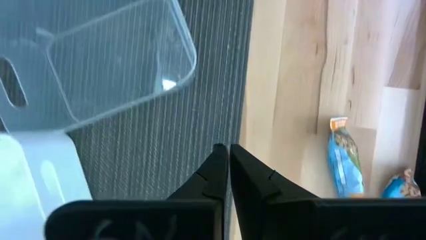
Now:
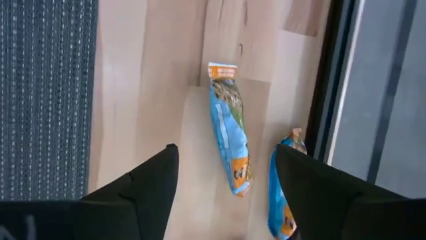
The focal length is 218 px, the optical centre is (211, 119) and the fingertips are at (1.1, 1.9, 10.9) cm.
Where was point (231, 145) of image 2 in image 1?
[348, 182]
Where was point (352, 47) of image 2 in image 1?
out of view
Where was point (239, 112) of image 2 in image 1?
[356, 156]
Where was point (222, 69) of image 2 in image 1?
[338, 121]
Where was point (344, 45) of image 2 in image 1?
out of view
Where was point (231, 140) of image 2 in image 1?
[348, 178]
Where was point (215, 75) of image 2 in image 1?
[334, 126]
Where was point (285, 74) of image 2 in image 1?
[391, 122]
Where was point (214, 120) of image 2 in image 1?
[331, 161]
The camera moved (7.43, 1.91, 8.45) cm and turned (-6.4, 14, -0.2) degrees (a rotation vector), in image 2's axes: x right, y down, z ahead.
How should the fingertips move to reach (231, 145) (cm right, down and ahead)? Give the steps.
Same point in image 1: (348, 182)
Lens distortion: small
Without the rotation = (348, 182) rotated by (6.4, -14, 0.2) degrees = (280, 151)
Shift in x = 280 - 231 = 49 px
Pixels from centre = 280 - 211 = 69 px
Depth = (focal length × move right - pixels from centre × move ahead) / shift = (218 × 7.43 - 69 × 8.45) / 49 = (1619.74 - 583.05) / 49 = 1036.69 / 49 = 21.2 cm
Right of the camera = (x - centre x) × depth / focal length = (231 - 211) × 21.2 / 218 = 1.9 cm
Down from the camera = (y - centre y) × depth / focal length = (145 - 119) × 21.2 / 218 = 2.5 cm
From the fingertips = (right, down, depth) - fingertips = (1.9, 2.5, 21.2) - (1.1, 1.9, 10.9) = (0.8, 0.6, 10.3) cm
Between the fingers? no
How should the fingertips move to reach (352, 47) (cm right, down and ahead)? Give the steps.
Same point in image 1: out of view, so can't triangulate
Depth by eye ≈ 22.5 cm
Right of the camera ≈ 14.7 cm
Down from the camera ≈ -7.5 cm
From the fingertips = (right, down, depth) - fingertips = (14.7, -7.5, 22.5) - (1.1, 1.9, 10.9) = (13.6, -9.4, 11.6) cm
Between the fingers? no
